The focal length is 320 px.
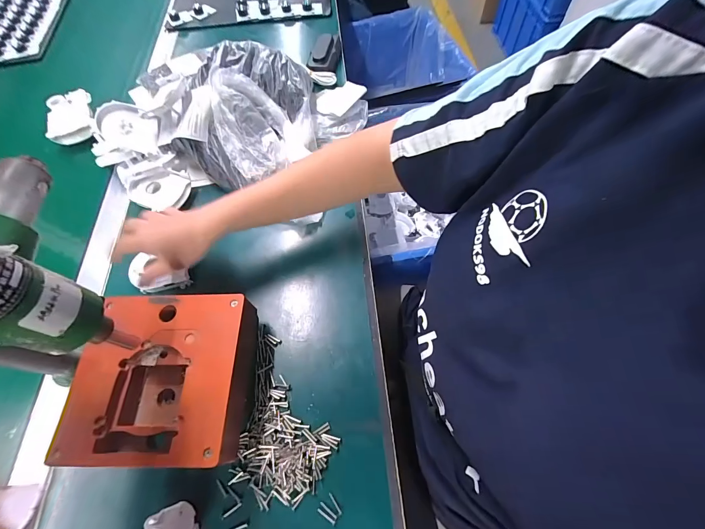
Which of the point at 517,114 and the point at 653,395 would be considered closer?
the point at 653,395

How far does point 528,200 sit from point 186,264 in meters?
0.323

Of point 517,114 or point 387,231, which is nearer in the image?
point 517,114

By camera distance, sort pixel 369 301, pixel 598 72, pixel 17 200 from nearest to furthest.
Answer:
pixel 598 72 → pixel 17 200 → pixel 369 301

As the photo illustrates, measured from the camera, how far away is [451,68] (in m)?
0.863

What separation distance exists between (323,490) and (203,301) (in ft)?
0.714

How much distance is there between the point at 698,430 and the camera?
13.6cm

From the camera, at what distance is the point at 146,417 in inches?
11.82

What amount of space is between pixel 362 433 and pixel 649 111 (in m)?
0.332

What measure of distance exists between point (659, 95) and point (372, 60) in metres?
1.075

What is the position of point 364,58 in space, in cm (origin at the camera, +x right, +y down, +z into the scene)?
(3.8, -67.5, 103.9)

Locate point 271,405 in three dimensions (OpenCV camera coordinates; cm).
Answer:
(-8.7, 15.0, 33.9)

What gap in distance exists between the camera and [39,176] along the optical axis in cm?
20.8

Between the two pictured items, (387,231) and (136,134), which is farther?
(387,231)

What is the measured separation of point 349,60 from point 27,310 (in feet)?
3.664

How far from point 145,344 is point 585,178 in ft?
1.244

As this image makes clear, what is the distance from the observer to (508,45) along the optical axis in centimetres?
144.8

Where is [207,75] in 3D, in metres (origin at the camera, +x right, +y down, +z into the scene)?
(-0.208, -0.271, 0.454)

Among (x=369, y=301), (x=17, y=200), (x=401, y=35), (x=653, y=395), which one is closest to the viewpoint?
(x=653, y=395)

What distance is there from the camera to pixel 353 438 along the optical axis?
0.323m

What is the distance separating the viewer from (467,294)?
0.239 metres

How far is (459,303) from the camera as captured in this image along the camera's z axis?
24.9cm

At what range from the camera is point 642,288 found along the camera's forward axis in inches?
6.37
